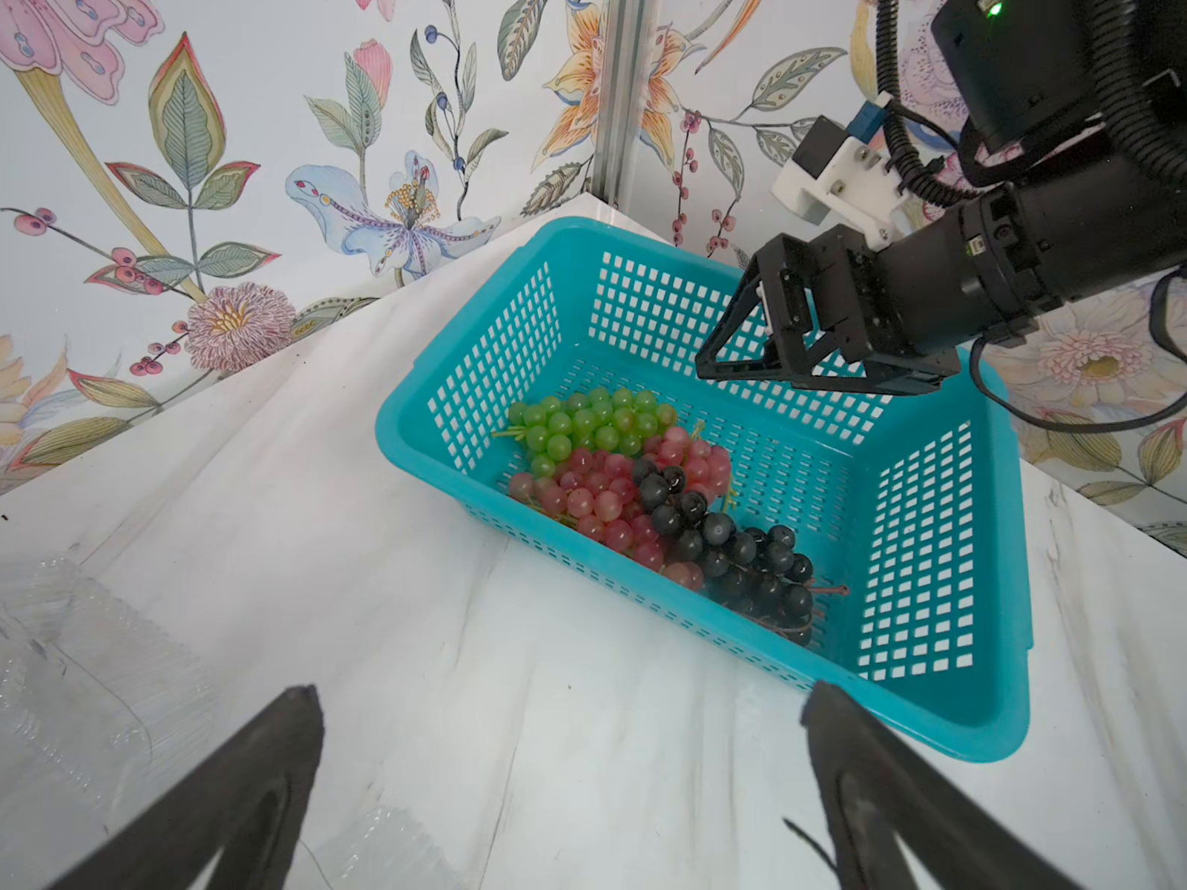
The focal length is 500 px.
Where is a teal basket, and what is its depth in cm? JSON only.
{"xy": [891, 480], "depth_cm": 37.7}
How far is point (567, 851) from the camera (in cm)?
26.5
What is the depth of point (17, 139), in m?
0.280
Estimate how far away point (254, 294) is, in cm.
42.5
